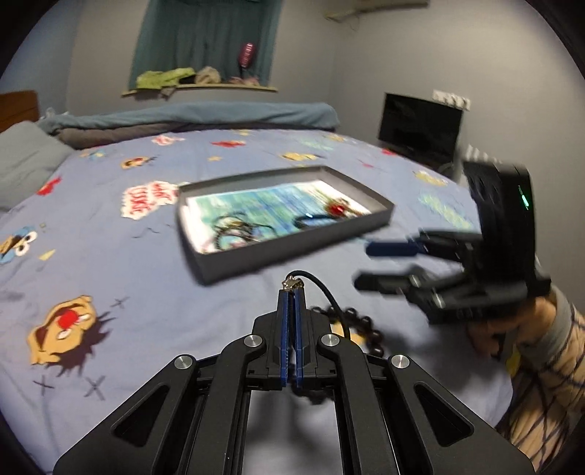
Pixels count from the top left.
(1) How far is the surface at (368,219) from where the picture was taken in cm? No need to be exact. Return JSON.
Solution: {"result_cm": 30}
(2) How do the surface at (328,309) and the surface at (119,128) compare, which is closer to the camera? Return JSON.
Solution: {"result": "surface at (328,309)"}
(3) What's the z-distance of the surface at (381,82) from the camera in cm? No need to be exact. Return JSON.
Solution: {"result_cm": 165}
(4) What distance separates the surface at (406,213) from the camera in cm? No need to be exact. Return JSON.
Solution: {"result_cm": 39}
